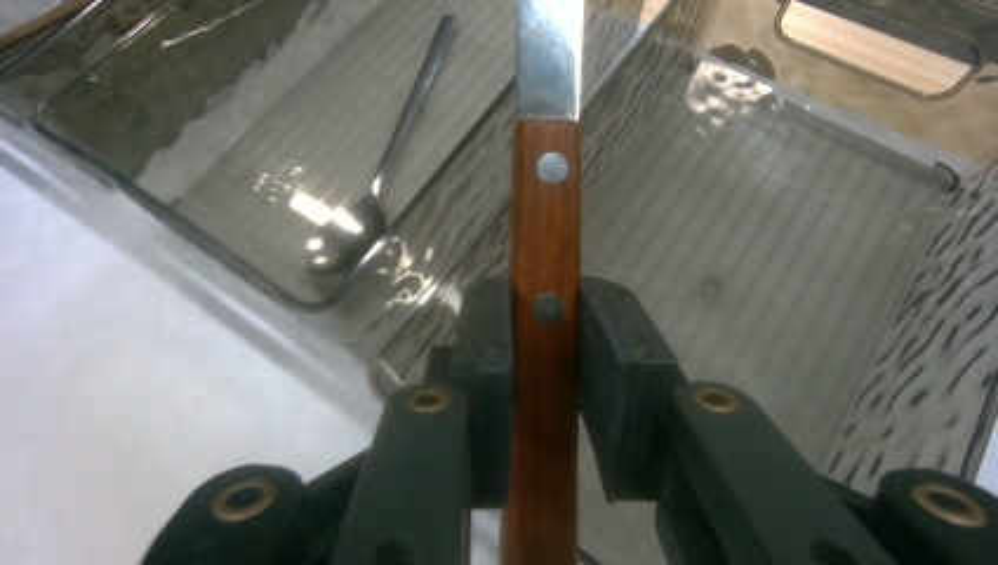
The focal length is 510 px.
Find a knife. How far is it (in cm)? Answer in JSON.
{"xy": [542, 509], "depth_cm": 8.6}
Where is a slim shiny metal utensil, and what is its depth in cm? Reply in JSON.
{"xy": [337, 248], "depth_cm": 25.1}
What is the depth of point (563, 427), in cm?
8.7
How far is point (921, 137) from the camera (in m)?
0.254
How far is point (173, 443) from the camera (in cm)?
22.1
